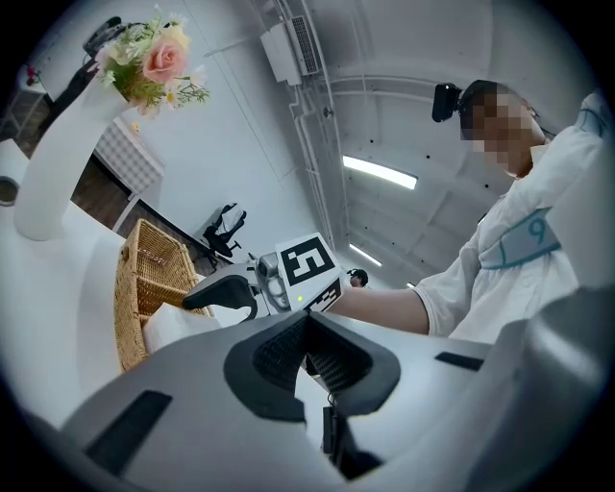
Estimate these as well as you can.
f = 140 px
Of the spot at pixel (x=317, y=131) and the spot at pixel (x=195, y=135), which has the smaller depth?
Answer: the spot at pixel (x=195, y=135)
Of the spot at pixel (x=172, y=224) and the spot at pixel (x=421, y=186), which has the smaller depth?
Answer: the spot at pixel (x=172, y=224)
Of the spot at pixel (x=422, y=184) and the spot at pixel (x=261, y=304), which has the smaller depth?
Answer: the spot at pixel (x=261, y=304)
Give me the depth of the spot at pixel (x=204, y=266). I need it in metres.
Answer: about 1.96 m
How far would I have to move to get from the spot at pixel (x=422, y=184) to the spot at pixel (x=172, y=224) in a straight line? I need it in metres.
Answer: about 4.35 m
